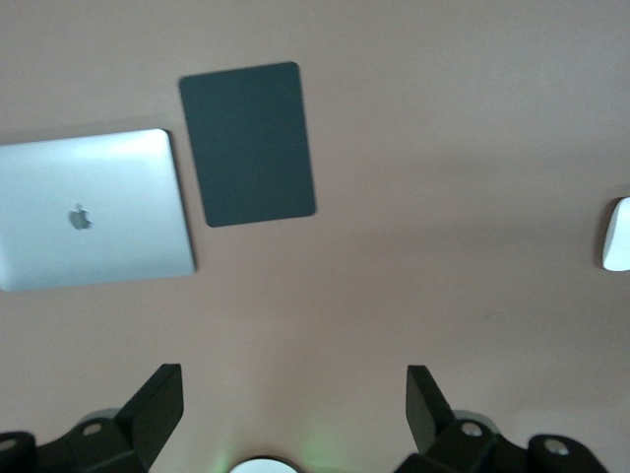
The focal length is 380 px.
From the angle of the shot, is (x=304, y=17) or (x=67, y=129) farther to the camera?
(x=67, y=129)

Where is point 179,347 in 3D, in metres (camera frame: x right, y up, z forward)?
(-0.224, -0.173, 0.616)

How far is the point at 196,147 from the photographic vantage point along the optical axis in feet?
1.732

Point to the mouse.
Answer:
[618,235]

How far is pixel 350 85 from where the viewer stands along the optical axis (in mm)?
507

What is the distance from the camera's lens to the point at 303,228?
56.1 cm

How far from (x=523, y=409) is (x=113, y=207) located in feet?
2.423

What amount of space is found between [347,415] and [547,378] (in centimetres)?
34.2

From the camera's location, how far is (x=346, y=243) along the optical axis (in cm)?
56.9

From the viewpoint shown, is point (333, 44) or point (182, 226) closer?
point (333, 44)

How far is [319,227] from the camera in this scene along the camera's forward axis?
22.11 inches

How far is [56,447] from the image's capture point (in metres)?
0.104

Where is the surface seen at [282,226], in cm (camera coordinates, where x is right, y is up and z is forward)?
(-5.3, 2.1, 56.1)

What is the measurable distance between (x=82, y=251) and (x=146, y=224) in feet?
0.363

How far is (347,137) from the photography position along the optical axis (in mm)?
526

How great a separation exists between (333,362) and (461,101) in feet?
1.436

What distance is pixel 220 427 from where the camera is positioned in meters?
0.660

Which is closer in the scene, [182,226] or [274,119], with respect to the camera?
[274,119]
